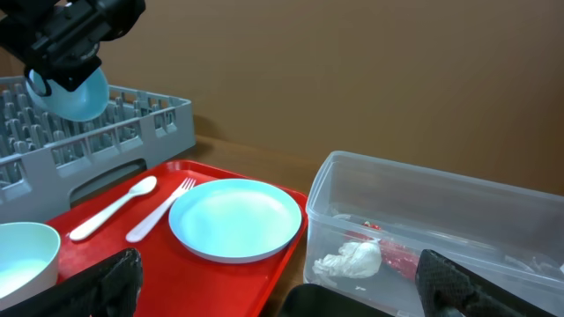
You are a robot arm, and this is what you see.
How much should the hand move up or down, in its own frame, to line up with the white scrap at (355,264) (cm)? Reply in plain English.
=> It's 14.1 centimetres down.
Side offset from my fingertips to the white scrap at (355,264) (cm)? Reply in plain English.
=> 7.4 centimetres to the right, more or less.
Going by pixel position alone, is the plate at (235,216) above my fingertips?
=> Yes.
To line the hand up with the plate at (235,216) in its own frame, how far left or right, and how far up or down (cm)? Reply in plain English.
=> Move 6.6 centimetres to the left and 18.4 centimetres down.
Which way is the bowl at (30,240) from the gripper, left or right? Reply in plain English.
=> My answer: left.
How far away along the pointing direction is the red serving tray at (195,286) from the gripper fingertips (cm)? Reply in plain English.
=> Approximately 15.0 centimetres.
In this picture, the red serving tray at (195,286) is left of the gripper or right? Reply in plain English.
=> Left, judging by the image.
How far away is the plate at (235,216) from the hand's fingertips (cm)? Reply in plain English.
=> 33.9 centimetres in a straight line.
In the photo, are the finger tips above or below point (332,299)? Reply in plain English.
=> The finger tips appear above point (332,299) in the photo.
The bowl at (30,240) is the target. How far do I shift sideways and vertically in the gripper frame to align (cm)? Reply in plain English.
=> To center the bowl at (30,240) on the tool axis, the gripper moves 26.7 centimetres to the left and 13.6 centimetres down.
